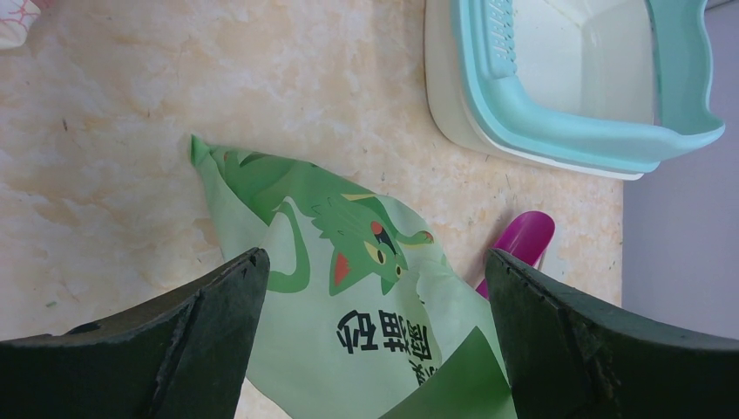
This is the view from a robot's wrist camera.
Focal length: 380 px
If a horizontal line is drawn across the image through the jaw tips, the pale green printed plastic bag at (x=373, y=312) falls below it.
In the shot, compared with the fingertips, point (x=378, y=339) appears lower.
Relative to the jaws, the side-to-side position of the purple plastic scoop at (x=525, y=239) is 205 mm to the right.
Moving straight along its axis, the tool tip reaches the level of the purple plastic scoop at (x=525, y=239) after 221 mm.
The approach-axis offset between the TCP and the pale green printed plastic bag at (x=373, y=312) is 26 mm.
